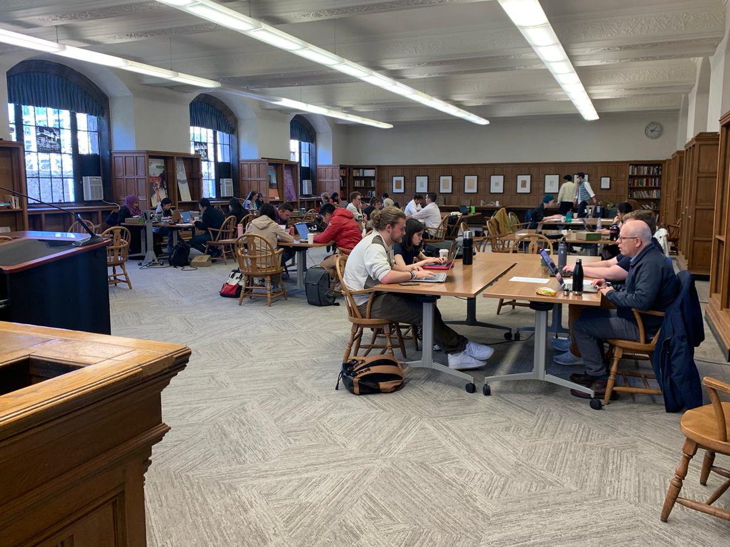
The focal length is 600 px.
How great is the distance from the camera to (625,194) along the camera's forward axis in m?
16.8

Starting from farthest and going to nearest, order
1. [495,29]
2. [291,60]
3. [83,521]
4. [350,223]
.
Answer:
[291,60] > [495,29] > [350,223] > [83,521]

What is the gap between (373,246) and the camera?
4.20 meters

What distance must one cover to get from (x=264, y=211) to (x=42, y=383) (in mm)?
6196

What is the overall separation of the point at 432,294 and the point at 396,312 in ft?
1.22

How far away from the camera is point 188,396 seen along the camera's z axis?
155 inches

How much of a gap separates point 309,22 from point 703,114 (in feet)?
22.7

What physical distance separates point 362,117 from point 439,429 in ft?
46.4

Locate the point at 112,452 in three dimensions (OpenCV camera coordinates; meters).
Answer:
(-0.48, 0.34, 1.15)

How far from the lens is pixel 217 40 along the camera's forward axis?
9.18 meters

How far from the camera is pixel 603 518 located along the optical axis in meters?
2.51

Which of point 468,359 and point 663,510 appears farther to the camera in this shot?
point 468,359

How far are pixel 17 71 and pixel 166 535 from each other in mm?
9548

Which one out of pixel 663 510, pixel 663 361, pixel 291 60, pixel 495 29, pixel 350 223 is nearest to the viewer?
pixel 663 510

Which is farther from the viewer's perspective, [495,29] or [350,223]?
[495,29]

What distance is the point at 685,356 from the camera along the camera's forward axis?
336 centimetres

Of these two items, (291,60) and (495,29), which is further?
(291,60)

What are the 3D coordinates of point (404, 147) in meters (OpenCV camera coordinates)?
(1.26, -4.06, 19.18)

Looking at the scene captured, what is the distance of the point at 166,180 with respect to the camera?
40.1ft

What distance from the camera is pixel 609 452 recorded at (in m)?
3.13

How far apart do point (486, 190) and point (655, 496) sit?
52.9ft

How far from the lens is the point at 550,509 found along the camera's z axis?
2.59 m

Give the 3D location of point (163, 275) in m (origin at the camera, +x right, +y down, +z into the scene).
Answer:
(-3.06, 0.02, 9.01)
